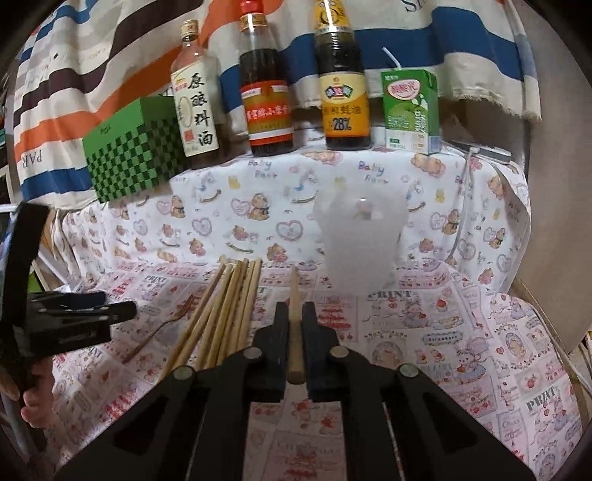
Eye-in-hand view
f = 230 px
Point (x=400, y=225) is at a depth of 7.5 inches.
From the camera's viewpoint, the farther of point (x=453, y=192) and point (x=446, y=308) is point (x=453, y=192).
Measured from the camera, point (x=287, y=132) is 10.4 inches away.
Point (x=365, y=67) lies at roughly 8.8 inches from the camera.
